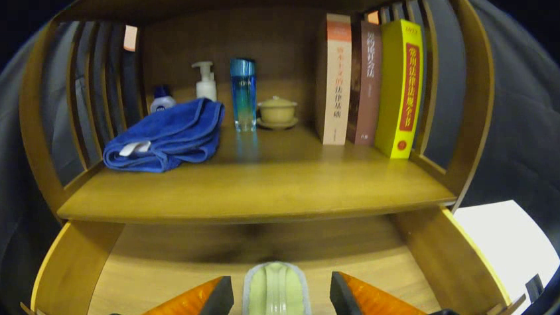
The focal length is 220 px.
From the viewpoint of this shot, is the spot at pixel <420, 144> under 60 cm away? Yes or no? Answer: Yes.
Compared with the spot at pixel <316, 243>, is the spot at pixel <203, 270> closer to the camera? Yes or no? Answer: Yes.
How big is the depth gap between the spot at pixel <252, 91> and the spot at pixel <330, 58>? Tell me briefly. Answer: Close to 12.1 cm.
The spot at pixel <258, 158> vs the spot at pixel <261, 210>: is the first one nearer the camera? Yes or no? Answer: No.
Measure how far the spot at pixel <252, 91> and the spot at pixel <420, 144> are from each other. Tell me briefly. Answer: Around 33.2 cm, point to point.
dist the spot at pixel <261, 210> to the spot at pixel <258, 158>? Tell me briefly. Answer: approx 13.0 cm
